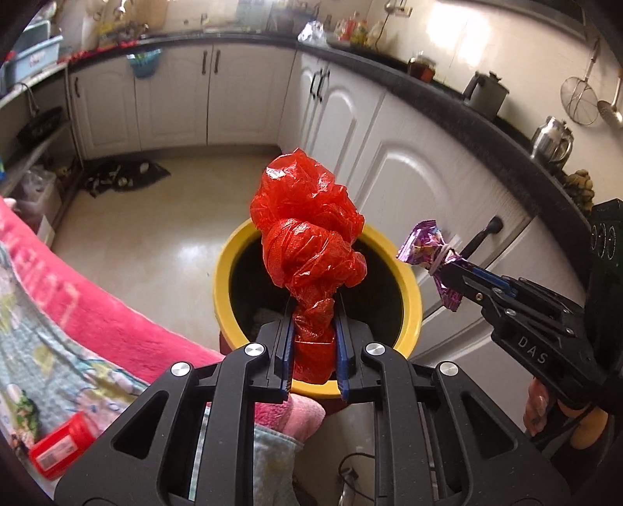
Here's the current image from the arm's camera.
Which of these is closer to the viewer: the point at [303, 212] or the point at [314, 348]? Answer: point at [314, 348]
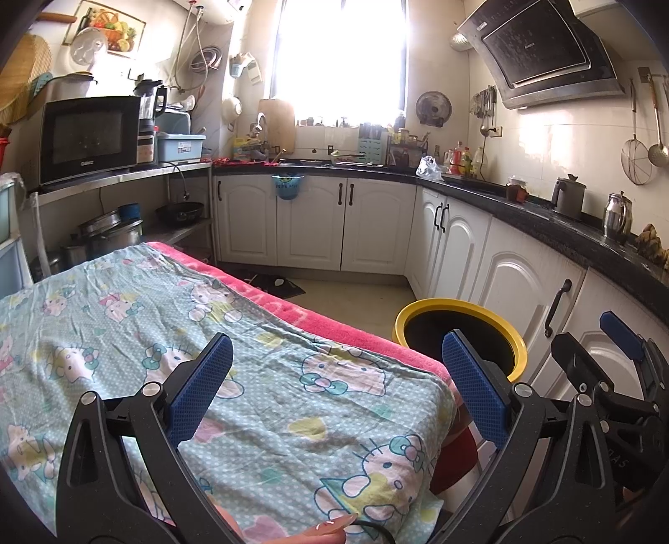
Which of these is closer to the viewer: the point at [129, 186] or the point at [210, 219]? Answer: point at [129, 186]
